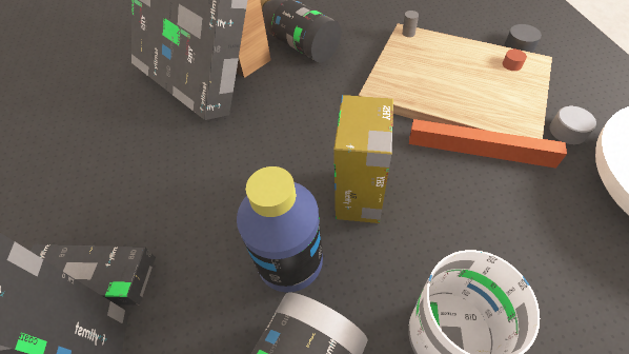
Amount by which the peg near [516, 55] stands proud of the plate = 1.4 centimeters
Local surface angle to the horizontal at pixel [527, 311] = 90 degrees
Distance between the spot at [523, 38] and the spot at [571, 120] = 14.1 centimeters
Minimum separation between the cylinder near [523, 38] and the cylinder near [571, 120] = 11.2 centimeters
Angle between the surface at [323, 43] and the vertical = 0 degrees
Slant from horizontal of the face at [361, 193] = 90 degrees
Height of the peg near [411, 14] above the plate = 2.8 centimeters
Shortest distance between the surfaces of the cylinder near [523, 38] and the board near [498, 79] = 0.6 centimeters
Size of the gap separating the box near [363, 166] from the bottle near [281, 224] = 2.7 centimeters
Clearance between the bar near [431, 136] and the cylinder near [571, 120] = 2.4 centimeters
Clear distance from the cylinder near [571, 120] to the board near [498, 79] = 0.9 centimeters
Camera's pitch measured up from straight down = 35 degrees
